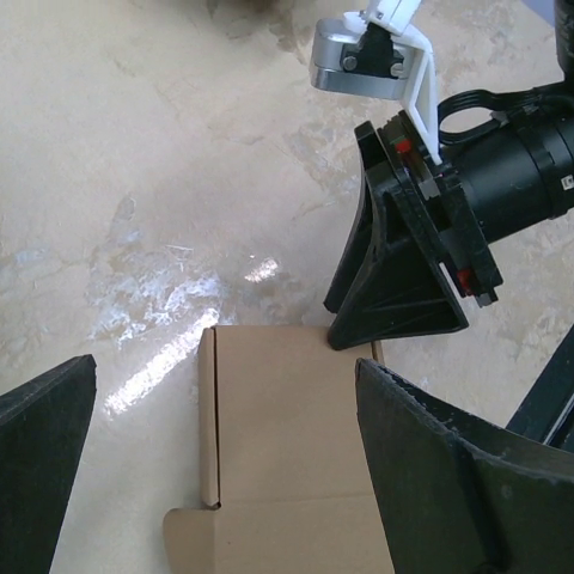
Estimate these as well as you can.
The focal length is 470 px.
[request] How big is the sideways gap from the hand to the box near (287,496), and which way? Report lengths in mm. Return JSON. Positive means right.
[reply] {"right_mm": 29}
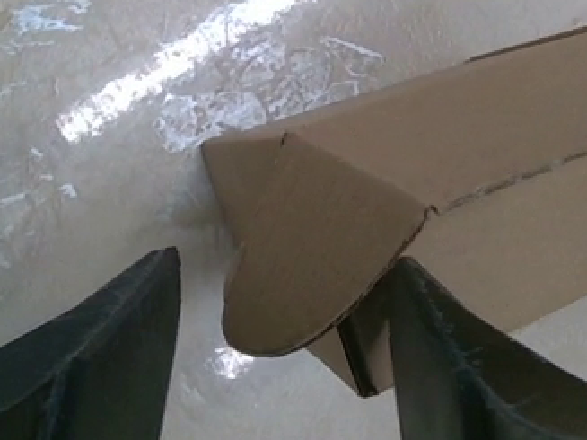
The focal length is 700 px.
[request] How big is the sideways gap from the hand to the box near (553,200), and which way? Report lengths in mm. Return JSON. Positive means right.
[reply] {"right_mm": 63}
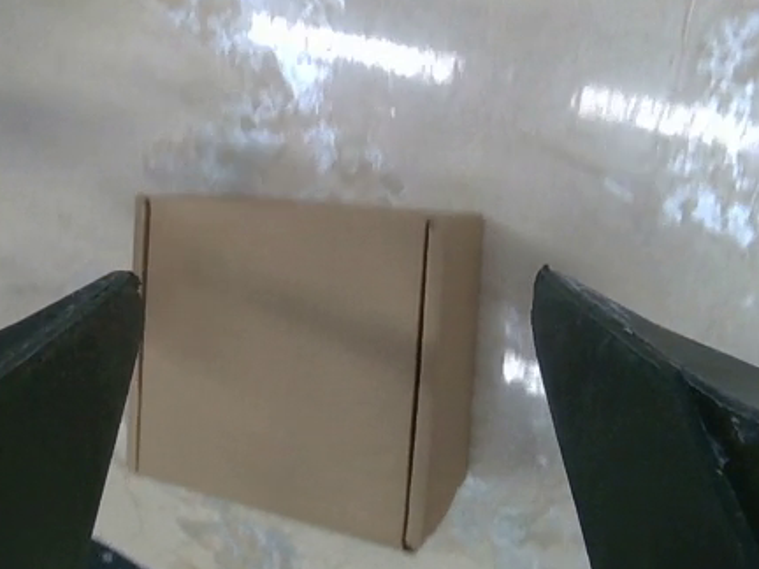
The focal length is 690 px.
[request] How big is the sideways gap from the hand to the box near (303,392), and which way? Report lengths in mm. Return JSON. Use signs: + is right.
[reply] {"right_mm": -10}
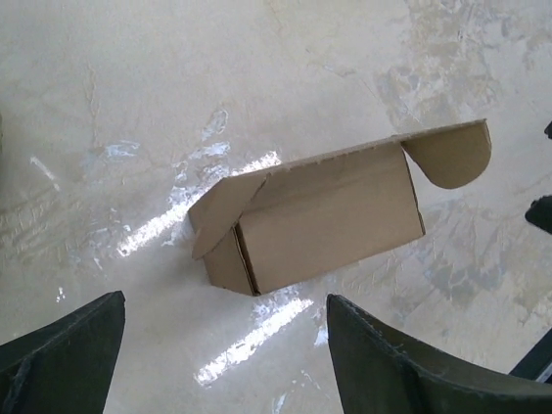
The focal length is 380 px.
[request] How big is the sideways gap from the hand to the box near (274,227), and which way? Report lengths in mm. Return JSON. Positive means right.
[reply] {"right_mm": 23}
